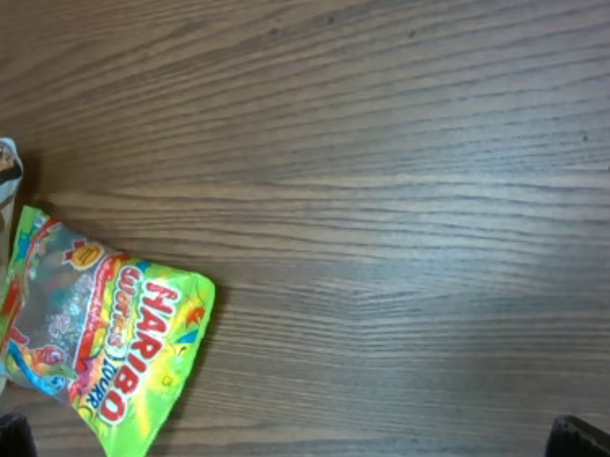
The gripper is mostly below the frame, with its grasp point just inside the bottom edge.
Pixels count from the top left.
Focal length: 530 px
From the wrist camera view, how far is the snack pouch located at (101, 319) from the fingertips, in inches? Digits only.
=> 12.2
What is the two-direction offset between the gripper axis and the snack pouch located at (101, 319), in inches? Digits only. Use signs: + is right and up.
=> [-5.2, -5.1]
